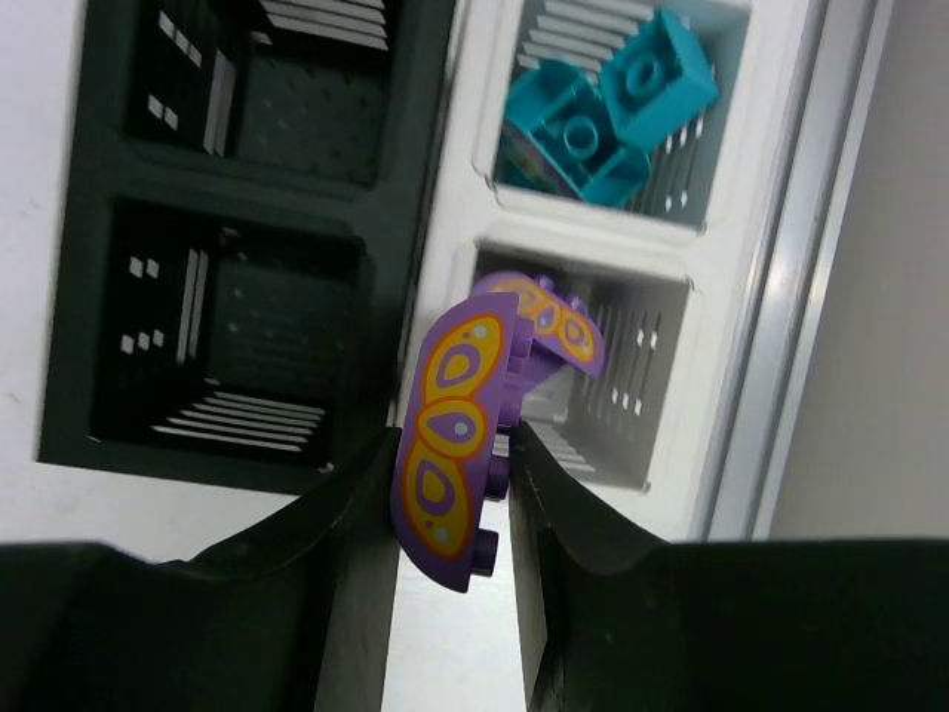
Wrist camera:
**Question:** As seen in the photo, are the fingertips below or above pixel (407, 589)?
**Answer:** above

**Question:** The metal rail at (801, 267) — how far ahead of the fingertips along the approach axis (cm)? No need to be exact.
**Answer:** 20 cm

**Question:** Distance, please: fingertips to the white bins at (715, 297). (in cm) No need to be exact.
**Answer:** 11 cm

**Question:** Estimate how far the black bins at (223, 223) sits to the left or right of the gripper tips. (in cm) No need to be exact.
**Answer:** 8 cm to the left

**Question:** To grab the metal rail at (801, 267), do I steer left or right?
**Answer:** right

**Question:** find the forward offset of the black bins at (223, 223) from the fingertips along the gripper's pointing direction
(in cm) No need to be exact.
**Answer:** 7 cm

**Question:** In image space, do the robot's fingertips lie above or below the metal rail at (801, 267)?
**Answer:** below

